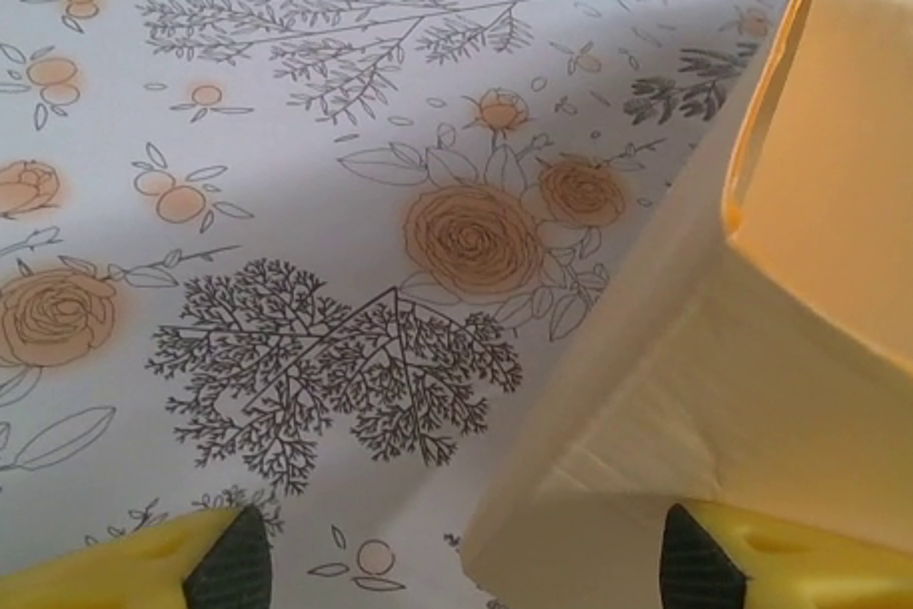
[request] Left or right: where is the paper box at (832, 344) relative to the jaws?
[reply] right
